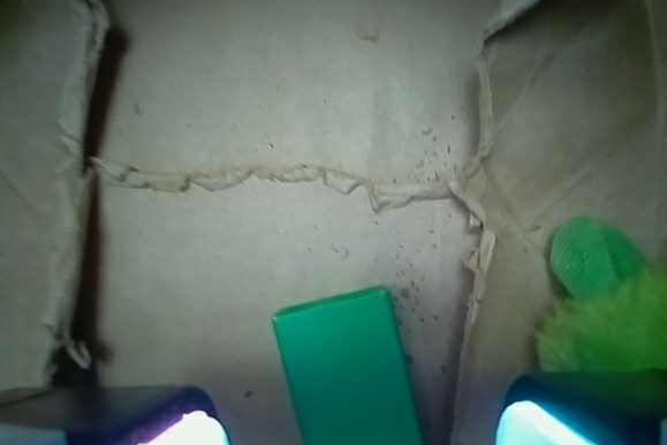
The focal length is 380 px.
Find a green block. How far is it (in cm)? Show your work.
Position in the image: (339, 342)
Edges: (301, 429), (413, 402)
Span in the image = √((413 − 301)² + (429 − 402)²) = 115 px
Real span ≈ 2.8 cm
Depth = focal length × real span / span in the image = 380 × 2.8 / 115 = 9.3 cm
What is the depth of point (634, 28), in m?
0.10
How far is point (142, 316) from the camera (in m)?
0.10
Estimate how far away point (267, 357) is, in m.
0.10
